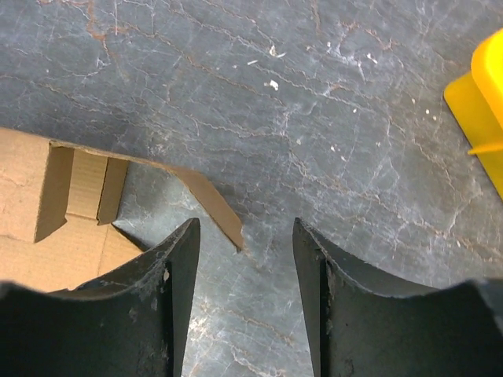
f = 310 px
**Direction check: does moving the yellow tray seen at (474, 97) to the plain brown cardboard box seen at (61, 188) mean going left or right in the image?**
Left.

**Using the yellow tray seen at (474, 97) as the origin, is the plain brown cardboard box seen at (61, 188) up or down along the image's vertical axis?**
Down.

